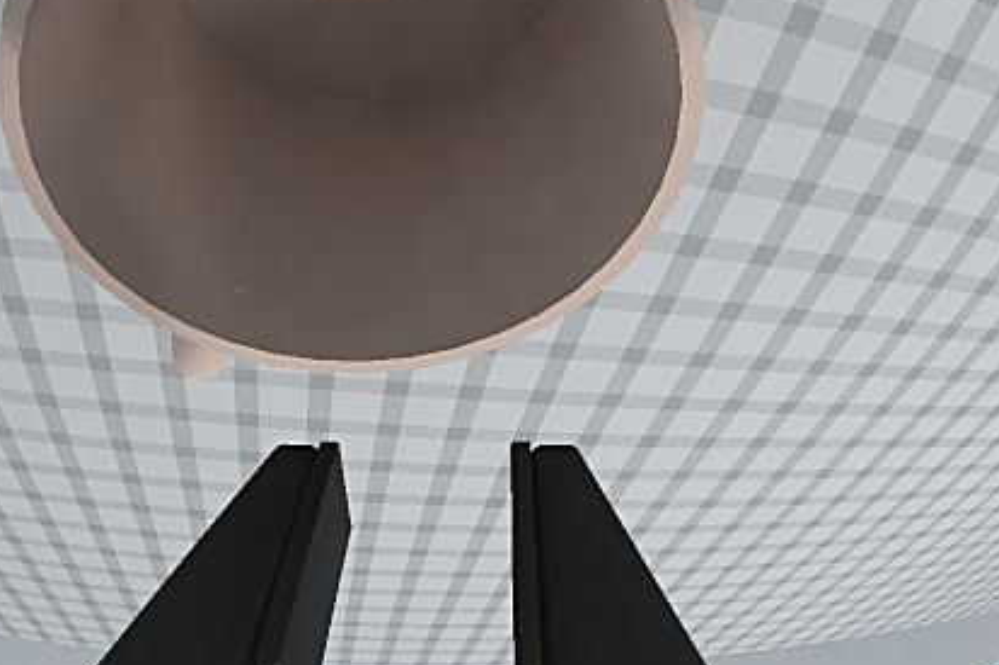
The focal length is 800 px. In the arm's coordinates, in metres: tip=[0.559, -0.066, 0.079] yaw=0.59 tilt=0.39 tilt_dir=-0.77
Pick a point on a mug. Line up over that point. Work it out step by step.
Mug: at (349, 102)
Going straight down, the gripper lands at: (414, 78)
Error right in the image ≈ -0.014 m
Error up in the image ≈ -0.004 m
Image right, in the arm's axes = (cos(yaw), sin(yaw)) = (cos(0.59), sin(0.59)) = (0.831, 0.556)
Image up, in the arm's axes = (-sin(yaw), cos(yaw)) = (-0.556, 0.831)
Move = error right × image right + error up × image up = -0.014 × (0.831, 0.556) + (-0.004) × (-0.556, 0.831) = (-0.009, -0.011) m
New position = tip + move = (0.559, -0.066) + (-0.009, -0.011) = (0.550, -0.077) m
Distance to move = √((-0.009)² + (-0.011)²) = 0.014 m
Lined up already (within 0.02 m)? 0.014 < 0.02, so yes
